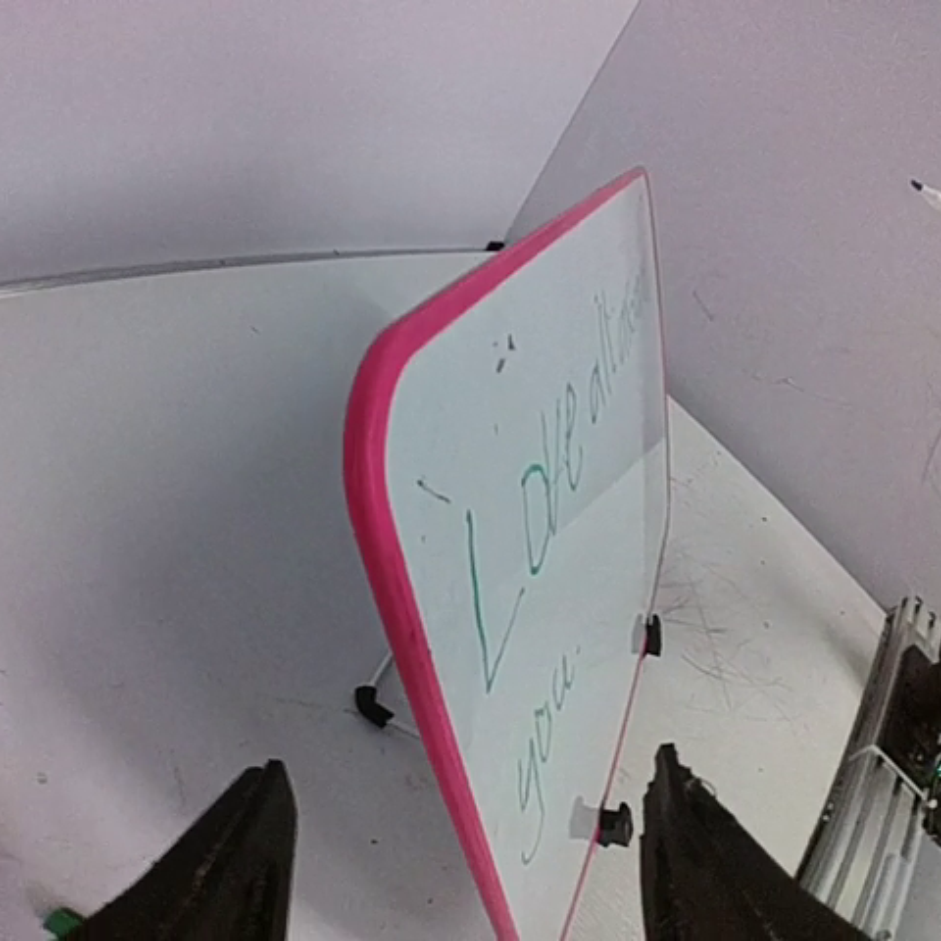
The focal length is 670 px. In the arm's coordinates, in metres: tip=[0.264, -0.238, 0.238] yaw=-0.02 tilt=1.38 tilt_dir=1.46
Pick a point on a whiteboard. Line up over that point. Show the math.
Whiteboard: pixel (510, 442)
Spot straight below the gripper: below the picture
Gap right in the picture ≈ 0.011 m
Gap up in the picture ≈ 0.100 m
Picture right, in the arm's axes = (cos(yaw), sin(yaw)) = (cos(-0.02), sin(-0.02)) = (1.000, -0.020)
Picture up, in the arm's axes = (-sin(yaw), cos(yaw)) = (0.020, 1.000)
Move = gap right × picture right + gap up × picture up = 0.011 × (1.000, -0.020) + 0.100 × (0.020, 1.000) = (0.013, 0.100) m
Goal = tip + move = (0.264, -0.238) + (0.013, 0.100) = (0.277, -0.138) m
Distance to move = √(0.013² + 0.100²) = 0.101 m
Lined up before the move (within 0.02 m)? 0.101 ≥ 0.02, so no
